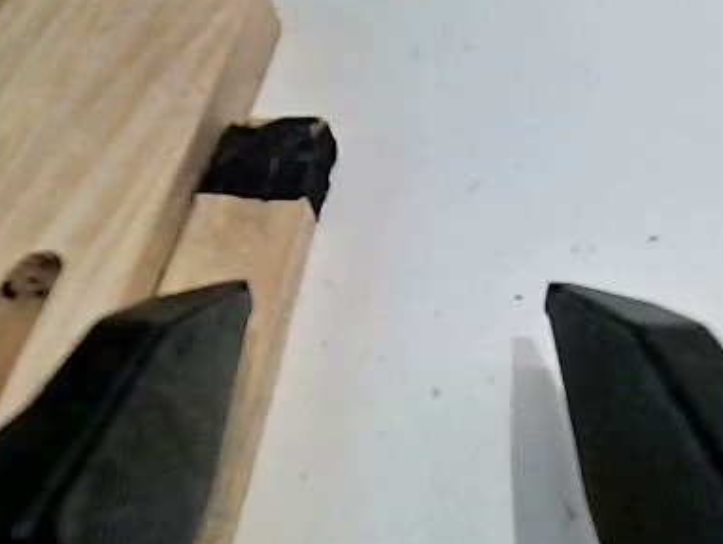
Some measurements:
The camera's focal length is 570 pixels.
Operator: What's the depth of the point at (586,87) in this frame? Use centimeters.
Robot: 13.8
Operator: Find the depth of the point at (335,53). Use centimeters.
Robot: 15.9
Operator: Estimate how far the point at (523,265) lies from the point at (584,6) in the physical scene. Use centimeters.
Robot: 8.1
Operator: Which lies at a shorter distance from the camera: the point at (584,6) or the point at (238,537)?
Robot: point at (238,537)
